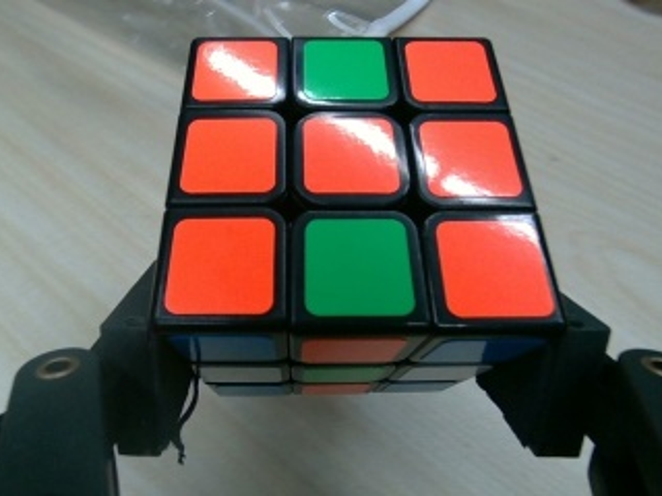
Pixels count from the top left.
[request] Find the depth of the cube at (354, 187). Use centimetres.
[reply] 7.0 centimeters
[request] Along the viewing direction, how far away is the point at (269, 226) (centimetres)?
[reply] 6.5 centimeters
[request] Pick the farther one: the point at (348, 162) or the point at (658, 327).
[reply] the point at (658, 327)
[request] Estimate how far from the lens the point at (193, 244) is. Use centimetres.
[reply] 6.3 centimeters
[request] I want to know how far the point at (462, 139) is from the camera. Use centimetres.
[reply] 7.6 centimeters
[request] Checking: how far is the point at (462, 230) from my camera right now (centimetres)?
[reply] 6.8 centimeters
